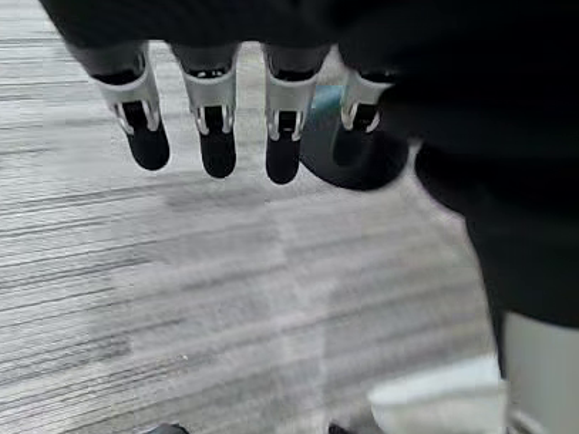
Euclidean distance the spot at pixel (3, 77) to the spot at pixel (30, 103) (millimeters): 65
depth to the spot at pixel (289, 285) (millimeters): 657
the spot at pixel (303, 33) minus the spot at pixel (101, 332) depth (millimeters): -495
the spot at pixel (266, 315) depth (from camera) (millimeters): 626
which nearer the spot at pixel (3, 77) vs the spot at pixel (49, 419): spot at pixel (49, 419)
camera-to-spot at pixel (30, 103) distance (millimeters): 709
